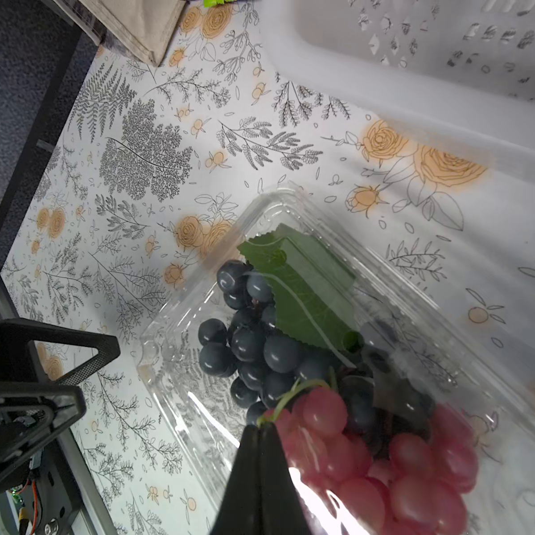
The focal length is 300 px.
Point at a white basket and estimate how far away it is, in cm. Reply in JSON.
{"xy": [434, 62], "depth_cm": 18.4}
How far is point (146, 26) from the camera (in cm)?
32.1
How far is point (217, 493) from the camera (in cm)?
6.6
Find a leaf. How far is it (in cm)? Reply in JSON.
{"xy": [449, 214], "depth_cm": 17.2}
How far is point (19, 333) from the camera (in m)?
0.20
